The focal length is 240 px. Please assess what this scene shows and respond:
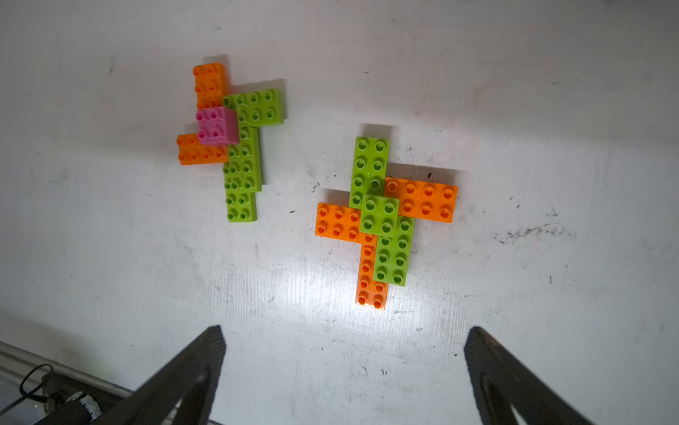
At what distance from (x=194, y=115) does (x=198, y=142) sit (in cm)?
4.6

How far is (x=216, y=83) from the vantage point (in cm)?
24.3

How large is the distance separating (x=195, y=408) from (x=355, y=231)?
0.555 ft

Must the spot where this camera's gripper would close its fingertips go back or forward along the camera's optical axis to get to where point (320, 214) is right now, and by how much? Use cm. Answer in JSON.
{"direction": "forward", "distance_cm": 14.4}

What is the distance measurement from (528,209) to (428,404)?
0.710 feet

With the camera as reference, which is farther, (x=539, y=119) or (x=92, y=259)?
(x=92, y=259)

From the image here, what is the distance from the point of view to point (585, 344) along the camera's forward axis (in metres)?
0.222

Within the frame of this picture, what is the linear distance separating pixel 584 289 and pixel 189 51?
46.5 cm

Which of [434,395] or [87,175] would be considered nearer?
[434,395]

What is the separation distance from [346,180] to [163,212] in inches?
9.43

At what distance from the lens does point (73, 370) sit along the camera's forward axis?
14.53 inches

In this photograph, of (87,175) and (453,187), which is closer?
(453,187)

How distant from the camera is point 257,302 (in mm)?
289

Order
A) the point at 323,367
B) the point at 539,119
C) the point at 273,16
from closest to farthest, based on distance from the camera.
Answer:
the point at 539,119
the point at 273,16
the point at 323,367

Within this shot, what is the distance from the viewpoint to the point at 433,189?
8.43 inches

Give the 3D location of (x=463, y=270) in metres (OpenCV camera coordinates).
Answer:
(0.122, 0.056, 0.237)

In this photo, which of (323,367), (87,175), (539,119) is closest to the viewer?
(539,119)

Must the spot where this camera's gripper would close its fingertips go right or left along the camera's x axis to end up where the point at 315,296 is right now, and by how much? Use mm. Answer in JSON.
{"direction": "left", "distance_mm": 30}

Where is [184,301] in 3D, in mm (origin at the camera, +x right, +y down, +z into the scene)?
(-206, 112, 312)

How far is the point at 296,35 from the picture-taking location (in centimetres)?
24.5

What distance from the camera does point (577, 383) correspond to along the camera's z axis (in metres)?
0.226

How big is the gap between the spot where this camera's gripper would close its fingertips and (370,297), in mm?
158

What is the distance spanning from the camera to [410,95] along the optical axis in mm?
229

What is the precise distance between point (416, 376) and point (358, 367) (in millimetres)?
64

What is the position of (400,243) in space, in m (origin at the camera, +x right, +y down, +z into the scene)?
(0.056, 0.030, 0.226)

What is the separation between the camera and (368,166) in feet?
0.734

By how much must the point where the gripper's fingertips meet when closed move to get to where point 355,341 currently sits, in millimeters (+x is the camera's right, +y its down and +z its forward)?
(16, 88, 173)
